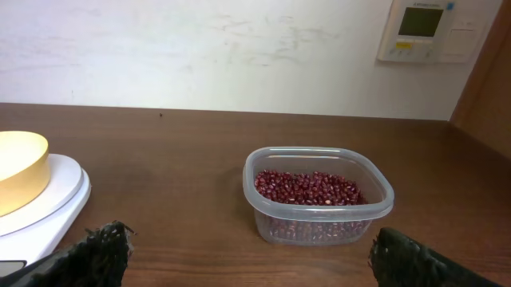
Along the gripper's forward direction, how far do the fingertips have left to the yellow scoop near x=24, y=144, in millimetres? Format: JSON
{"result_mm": 196}
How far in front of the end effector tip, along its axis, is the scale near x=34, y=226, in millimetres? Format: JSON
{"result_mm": 133}
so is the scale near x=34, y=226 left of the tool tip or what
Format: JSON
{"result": true}
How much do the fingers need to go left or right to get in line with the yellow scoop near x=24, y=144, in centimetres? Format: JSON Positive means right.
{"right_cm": -26.7}
